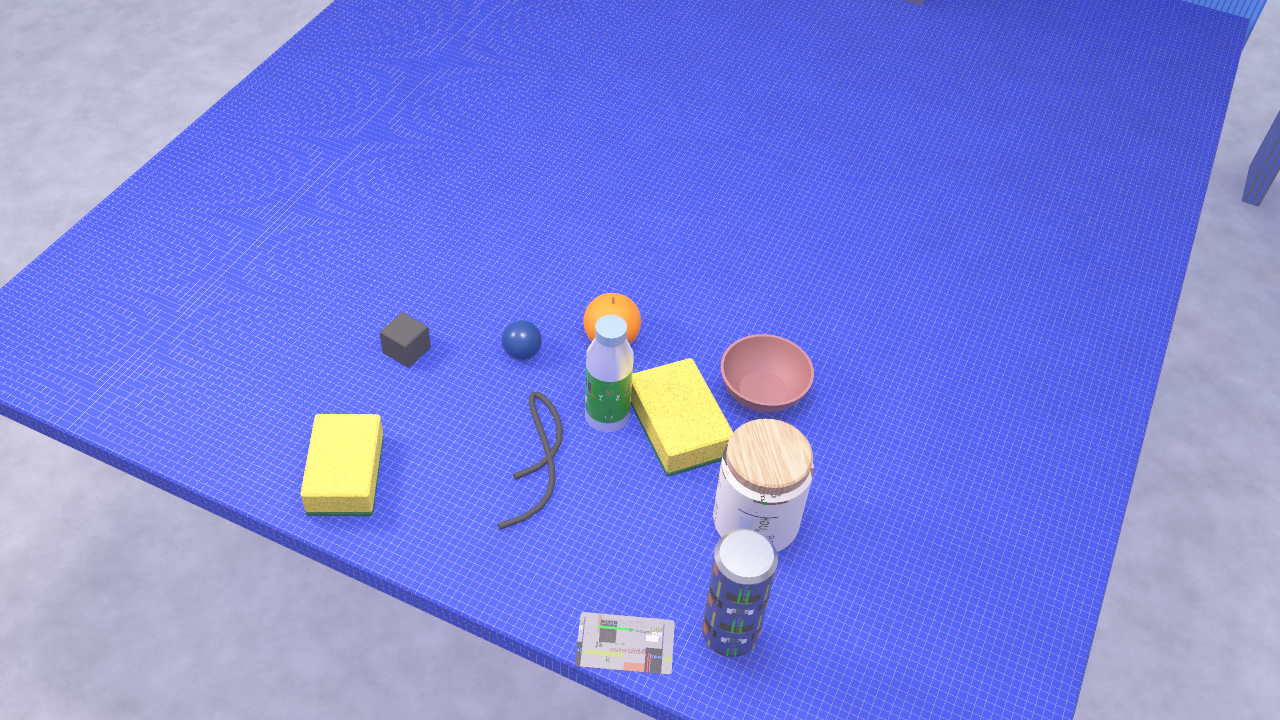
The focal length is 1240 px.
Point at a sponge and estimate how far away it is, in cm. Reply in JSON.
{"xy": [679, 416], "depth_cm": 123.9}
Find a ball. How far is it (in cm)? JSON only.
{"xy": [521, 340], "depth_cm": 129.6}
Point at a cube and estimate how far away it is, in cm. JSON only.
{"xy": [405, 339], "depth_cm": 129.0}
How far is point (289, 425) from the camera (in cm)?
125.6
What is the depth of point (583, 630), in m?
1.120
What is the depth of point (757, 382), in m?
1.317
